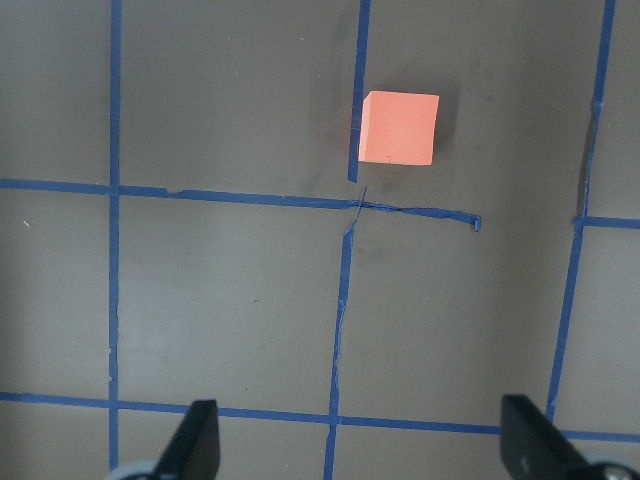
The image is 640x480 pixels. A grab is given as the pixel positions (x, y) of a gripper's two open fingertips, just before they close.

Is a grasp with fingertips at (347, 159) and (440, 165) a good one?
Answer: Yes

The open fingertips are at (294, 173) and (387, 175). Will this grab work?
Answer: No

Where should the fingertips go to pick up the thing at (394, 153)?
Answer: [[353, 128], [438, 134]]

